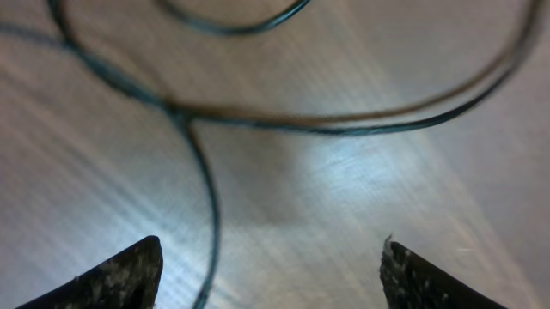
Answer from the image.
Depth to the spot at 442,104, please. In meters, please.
0.180
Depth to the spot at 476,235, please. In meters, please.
0.198
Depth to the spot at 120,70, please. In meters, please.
0.163
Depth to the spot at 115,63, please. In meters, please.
0.162
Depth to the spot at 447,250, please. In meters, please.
0.198
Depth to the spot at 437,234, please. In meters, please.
0.196
